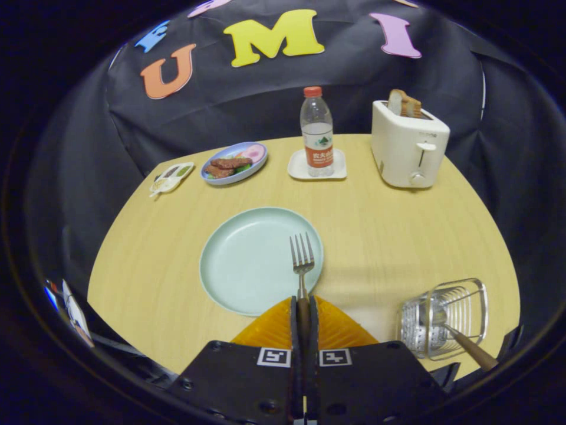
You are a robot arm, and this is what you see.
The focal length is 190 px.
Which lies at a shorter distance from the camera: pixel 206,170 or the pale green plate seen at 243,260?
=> It's the pale green plate seen at 243,260.
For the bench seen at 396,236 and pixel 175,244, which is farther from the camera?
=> Pixel 175,244, it's more distant.
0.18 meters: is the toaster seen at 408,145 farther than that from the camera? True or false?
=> True
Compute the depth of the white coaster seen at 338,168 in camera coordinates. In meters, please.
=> Maybe 0.43 meters.
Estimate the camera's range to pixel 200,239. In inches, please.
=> The camera is 15 inches from pixel 200,239.
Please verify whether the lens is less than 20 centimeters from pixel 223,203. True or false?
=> False
